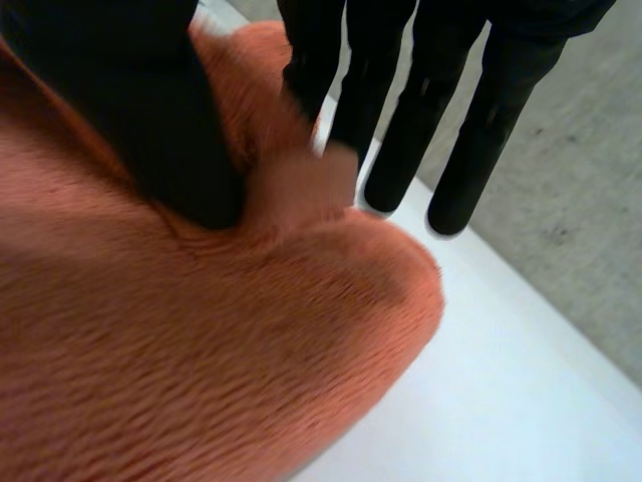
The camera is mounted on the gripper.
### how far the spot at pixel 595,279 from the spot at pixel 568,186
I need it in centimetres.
12

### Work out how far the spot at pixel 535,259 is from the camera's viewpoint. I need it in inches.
21

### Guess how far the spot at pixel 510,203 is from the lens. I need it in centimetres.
54

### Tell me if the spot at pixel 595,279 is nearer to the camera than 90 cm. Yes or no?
Yes

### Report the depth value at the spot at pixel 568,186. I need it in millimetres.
501

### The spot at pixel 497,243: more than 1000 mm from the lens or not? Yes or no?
No

